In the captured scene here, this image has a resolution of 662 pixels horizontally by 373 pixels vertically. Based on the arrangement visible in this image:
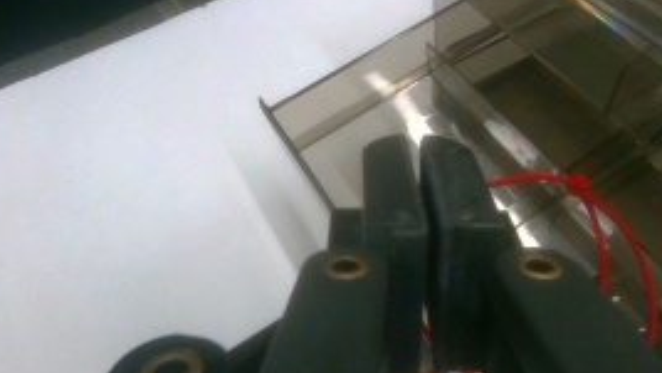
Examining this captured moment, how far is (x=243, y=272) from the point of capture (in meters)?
0.221

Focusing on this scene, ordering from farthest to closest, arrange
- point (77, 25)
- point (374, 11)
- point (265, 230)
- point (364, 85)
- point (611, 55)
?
1. point (77, 25)
2. point (374, 11)
3. point (265, 230)
4. point (364, 85)
5. point (611, 55)

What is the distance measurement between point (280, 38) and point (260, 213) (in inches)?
4.35

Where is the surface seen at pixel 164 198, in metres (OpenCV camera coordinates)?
(-0.074, 0.005, 0.246)

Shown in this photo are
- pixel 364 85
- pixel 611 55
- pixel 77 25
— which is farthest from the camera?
pixel 77 25

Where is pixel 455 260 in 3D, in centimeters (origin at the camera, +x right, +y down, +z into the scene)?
(1.8, 1.0, 7.6)

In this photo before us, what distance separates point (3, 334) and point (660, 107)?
0.794ft

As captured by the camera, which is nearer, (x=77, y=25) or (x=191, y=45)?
(x=191, y=45)

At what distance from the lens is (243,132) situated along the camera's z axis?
0.855 feet

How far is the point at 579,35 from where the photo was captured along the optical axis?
0.465 ft

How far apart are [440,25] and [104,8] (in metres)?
0.252

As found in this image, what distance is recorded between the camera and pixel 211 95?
10.91 inches

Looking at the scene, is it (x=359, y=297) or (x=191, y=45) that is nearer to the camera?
(x=359, y=297)

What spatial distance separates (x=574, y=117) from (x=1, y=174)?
10.62 inches

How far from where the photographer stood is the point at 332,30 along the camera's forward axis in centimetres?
29.3

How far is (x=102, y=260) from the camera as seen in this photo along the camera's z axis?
0.766ft

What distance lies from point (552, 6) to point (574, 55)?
0.016m

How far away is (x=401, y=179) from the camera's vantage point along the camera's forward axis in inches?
3.51

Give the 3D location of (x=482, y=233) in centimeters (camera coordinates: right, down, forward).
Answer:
(2.1, 0.6, 7.5)

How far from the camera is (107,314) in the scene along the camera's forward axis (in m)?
0.220

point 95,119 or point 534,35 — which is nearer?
point 534,35

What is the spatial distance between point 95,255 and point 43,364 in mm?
44

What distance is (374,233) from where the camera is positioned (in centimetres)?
7.8
